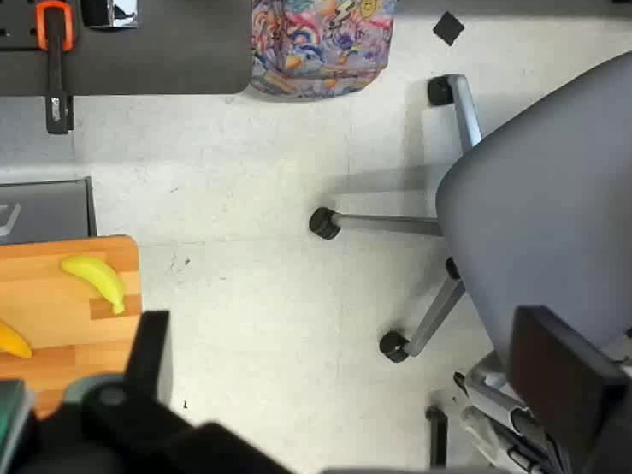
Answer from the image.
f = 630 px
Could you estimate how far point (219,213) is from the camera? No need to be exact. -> 136cm
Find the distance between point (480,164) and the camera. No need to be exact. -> 104cm
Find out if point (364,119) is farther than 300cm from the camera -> no
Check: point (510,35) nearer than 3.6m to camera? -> yes
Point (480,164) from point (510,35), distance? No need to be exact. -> 61cm
